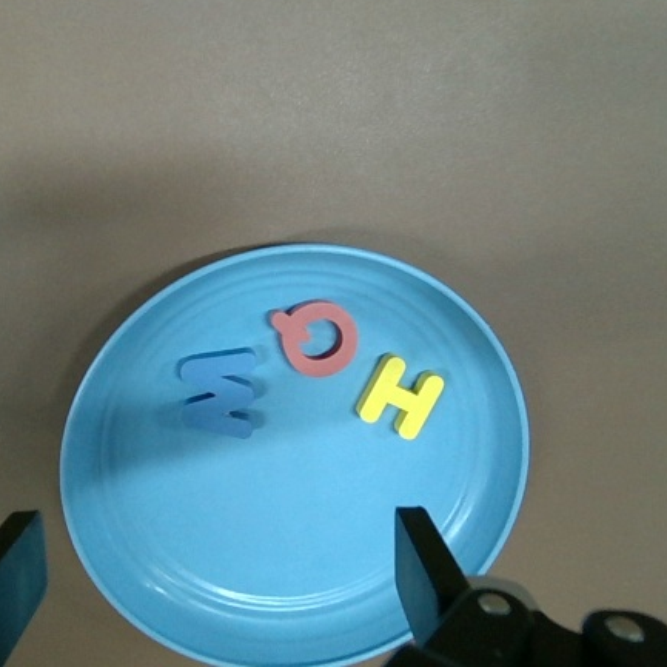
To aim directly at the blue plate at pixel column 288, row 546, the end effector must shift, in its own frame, down.
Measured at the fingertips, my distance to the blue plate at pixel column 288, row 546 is 0.125m.
